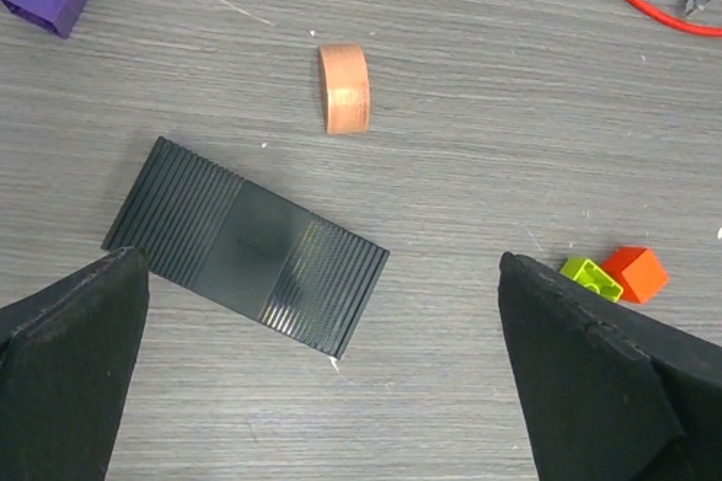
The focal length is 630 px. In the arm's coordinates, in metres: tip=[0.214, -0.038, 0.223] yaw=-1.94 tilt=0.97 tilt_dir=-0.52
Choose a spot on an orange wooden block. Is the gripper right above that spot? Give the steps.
Orange wooden block: pixel (634, 268)
Where the gripper would land: (251, 248)
Error right in the picture ≈ 0.232 m
Error up in the picture ≈ -0.012 m
Picture right, in the arm's axes = (cos(yaw), sin(yaw)) = (cos(-1.94), sin(-1.94)) = (-0.361, -0.933)
Picture up, in the arm's axes = (-sin(yaw), cos(yaw)) = (0.933, -0.361)
Move = error right × picture right + error up × picture up = 0.232 × (-0.361, -0.933) + (-0.012) × (0.933, -0.361) = (-0.095, -0.212) m
New position = tip + move = (0.214, -0.038) + (-0.095, -0.212) = (0.119, -0.250) m
Length of the move = √((-0.095)² + (-0.212)²) = 0.232 m
Lined up (within 0.02 m)? 0.232 ≥ 0.02, so no
